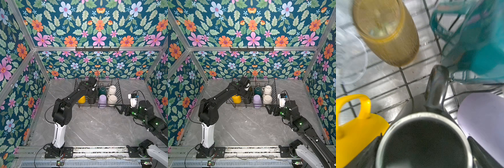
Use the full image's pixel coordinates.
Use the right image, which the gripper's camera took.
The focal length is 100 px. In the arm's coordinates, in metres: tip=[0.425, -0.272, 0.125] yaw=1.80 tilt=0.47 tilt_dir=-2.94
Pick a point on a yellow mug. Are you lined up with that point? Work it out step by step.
Yellow mug: at (336, 141)
Going straight down, the gripper lands at: (423, 113)
Error right in the image: about -0.086 m
Error up in the image: about 0.001 m
Image right, in the arm's axes = (cos(yaw), sin(yaw)) = (cos(1.80), sin(1.80)) = (-0.227, 0.974)
Image up, in the arm's axes = (-sin(yaw), cos(yaw)) = (-0.974, -0.227)
Move = error right * image right + error up * image up = -0.086 * (-0.227, 0.974) + 0.001 * (-0.974, -0.227) = (0.019, -0.084) m
Goal = tip + move = (0.425, -0.272) + (0.019, -0.084) = (0.444, -0.356) m
Length of the move = sqrt(0.019^2 + (-0.084)^2) = 0.086 m
Lined up (within 0.02 m)? 0.086 >= 0.02, so no
